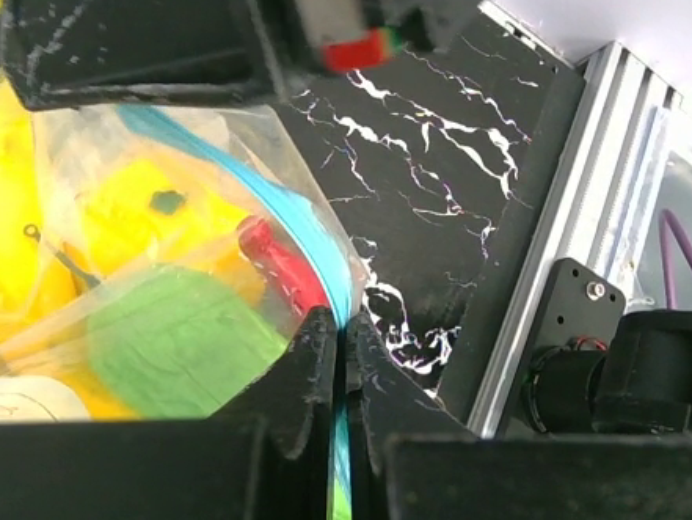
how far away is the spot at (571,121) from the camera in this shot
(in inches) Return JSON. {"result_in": 20.1}
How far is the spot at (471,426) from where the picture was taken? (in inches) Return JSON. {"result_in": 16.8}
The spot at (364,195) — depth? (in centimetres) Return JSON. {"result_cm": 41.8}
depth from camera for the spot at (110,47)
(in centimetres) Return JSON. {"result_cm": 10.8}
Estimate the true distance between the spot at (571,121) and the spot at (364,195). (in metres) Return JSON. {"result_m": 0.214}
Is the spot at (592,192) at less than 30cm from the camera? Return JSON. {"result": false}
